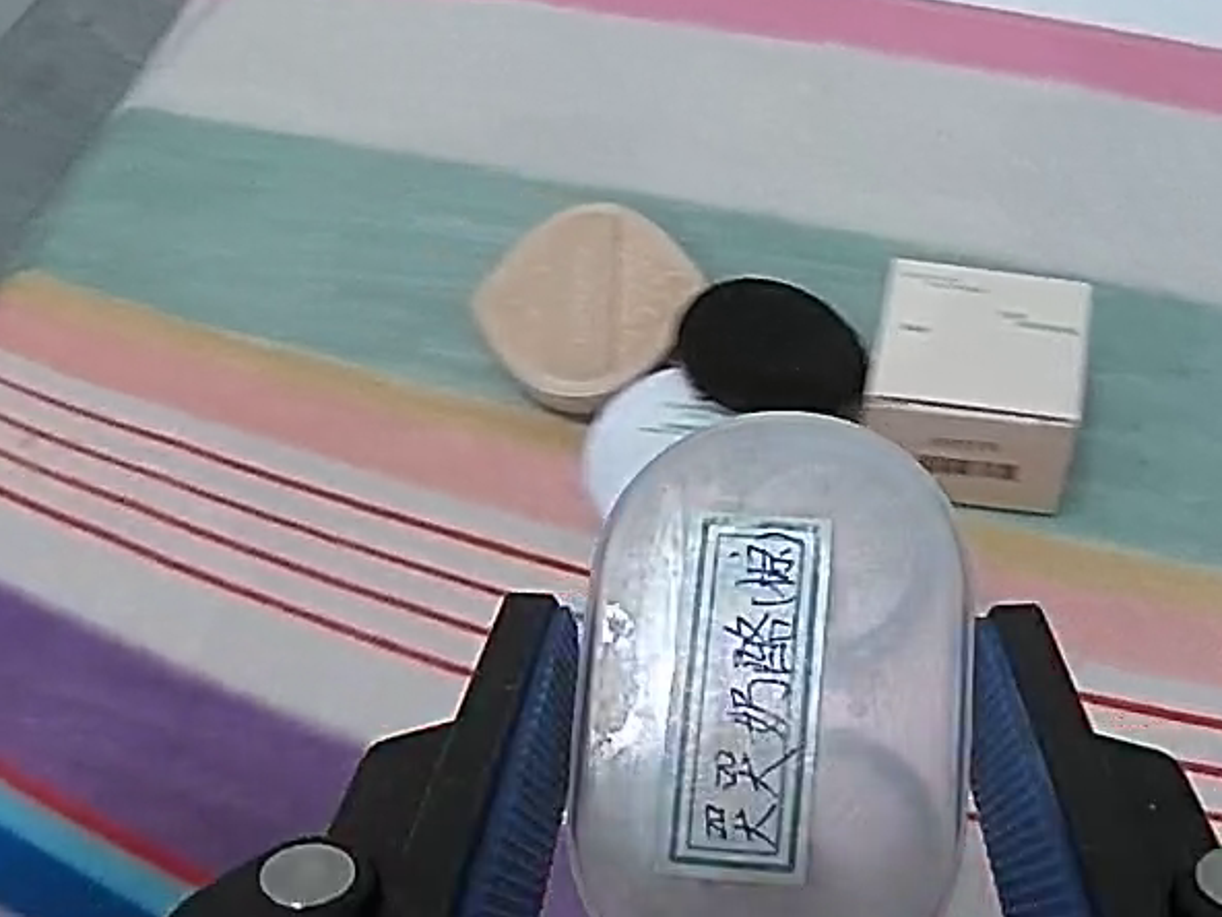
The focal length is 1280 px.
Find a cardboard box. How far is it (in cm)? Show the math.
Position in the image: (975, 381)
Edge pixels: (870, 373), (1083, 402)
Size in the image = sqrt((1083 - 870)^2 + (402 - 373)^2) = 215 px
Actual size: about 5.2 cm
Depth = focal length * actual size / size in the image = 1280 * 5.2 / 215 = 31.0 cm
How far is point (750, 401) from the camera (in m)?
0.34
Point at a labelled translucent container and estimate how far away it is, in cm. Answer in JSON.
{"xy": [768, 810], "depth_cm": 10.4}
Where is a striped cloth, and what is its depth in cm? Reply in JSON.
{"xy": [207, 511], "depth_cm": 35.8}
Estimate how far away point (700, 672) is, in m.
0.11
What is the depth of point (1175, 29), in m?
0.44
